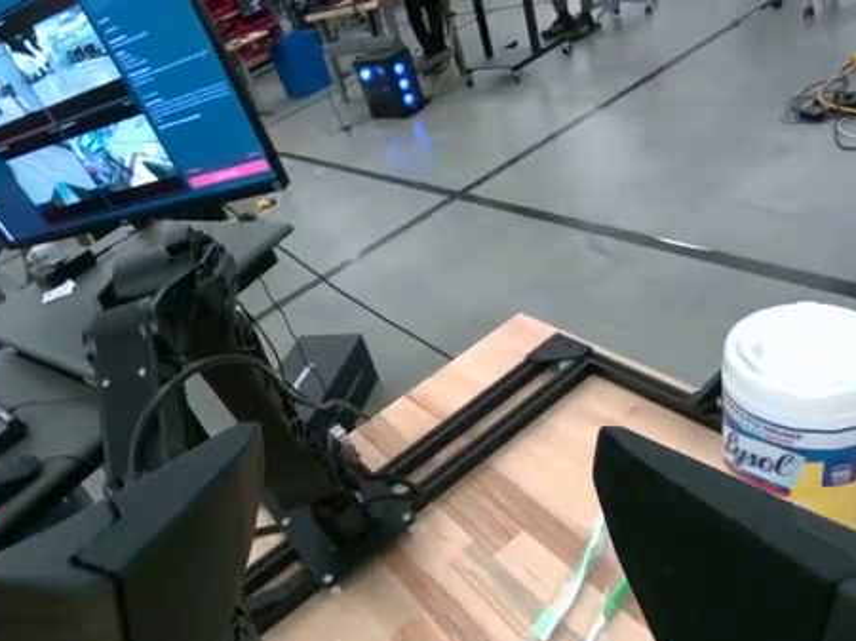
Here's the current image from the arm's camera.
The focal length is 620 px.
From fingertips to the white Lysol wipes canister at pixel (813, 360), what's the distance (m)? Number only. 0.43
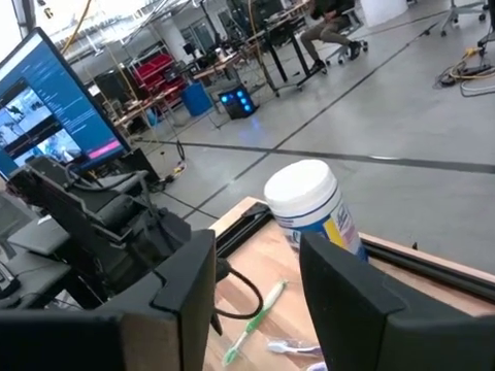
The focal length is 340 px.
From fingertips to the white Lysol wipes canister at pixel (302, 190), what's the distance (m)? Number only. 0.38
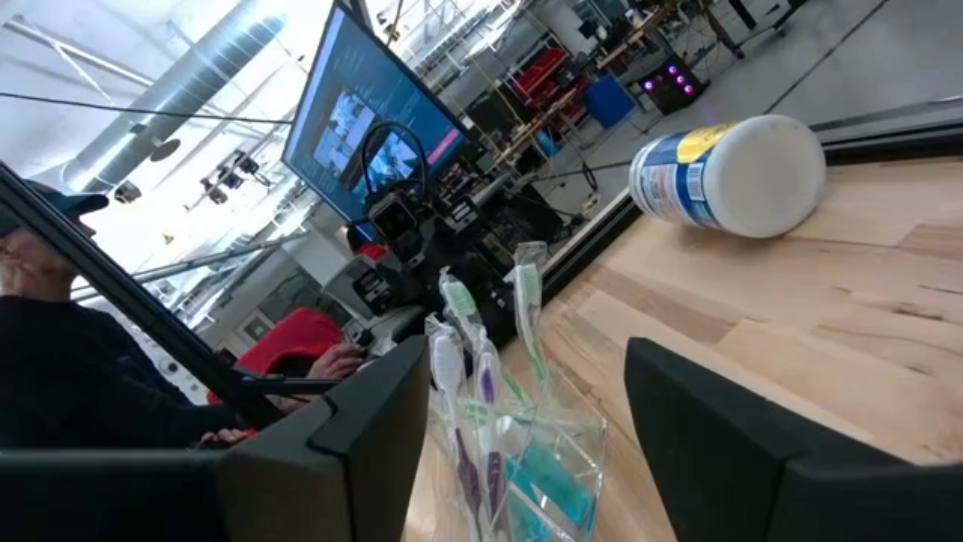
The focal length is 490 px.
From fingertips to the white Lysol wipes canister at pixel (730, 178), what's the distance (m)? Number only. 0.39
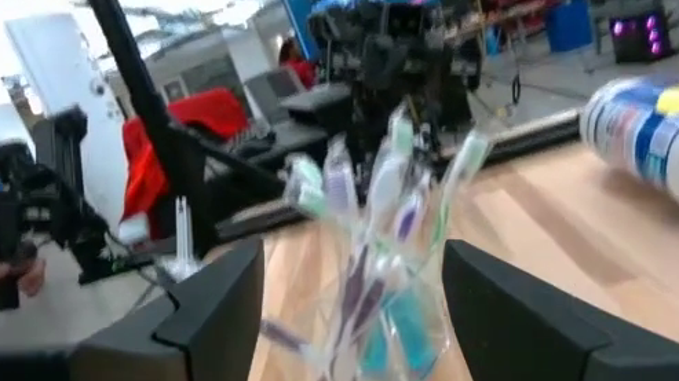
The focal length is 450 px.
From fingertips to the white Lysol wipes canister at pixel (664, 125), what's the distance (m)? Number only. 0.44
